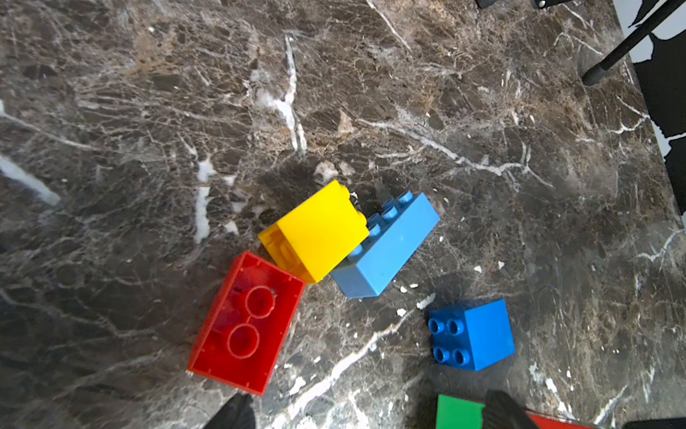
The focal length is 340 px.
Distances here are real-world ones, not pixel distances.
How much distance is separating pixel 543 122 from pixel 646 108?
34.4 cm

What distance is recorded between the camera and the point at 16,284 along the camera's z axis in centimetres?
13.3

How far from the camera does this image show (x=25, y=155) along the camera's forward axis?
0.466 feet

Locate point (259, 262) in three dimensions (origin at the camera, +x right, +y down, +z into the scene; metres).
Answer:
(-0.036, 0.020, 0.154)

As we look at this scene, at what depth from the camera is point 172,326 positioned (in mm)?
153

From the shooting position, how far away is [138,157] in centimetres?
16.0

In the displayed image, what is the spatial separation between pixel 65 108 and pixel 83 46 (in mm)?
30

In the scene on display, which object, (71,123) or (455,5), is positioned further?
(455,5)

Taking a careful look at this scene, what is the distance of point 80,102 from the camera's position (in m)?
0.154

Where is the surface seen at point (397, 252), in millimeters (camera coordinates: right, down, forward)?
(30, 19, 181)

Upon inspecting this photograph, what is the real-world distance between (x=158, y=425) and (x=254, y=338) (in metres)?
0.048

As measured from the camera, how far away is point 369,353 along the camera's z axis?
19.5 cm

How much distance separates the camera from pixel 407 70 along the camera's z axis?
0.263 metres

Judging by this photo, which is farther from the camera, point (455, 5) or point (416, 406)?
point (455, 5)

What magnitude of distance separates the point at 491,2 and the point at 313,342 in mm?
340

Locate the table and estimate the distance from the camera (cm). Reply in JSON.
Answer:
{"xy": [97, 128], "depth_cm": 15.5}

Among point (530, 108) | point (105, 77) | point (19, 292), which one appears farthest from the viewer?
point (530, 108)

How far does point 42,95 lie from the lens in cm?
14.9
